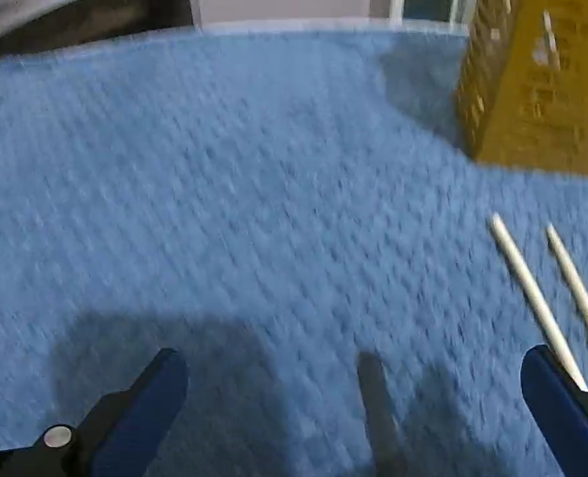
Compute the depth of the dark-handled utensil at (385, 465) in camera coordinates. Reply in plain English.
I'd say 12.6 cm.
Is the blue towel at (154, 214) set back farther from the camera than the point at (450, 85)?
No.
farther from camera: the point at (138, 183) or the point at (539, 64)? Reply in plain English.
The point at (138, 183) is further.
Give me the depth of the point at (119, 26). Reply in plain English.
82.5 cm from the camera.
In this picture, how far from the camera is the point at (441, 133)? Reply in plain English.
It's roughly 23.7 cm from the lens.
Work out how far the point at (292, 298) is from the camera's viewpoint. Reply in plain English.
The camera is 17.2 cm from the point at (292, 298).
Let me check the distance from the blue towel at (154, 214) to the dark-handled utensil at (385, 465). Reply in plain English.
Just about 16.2 cm.
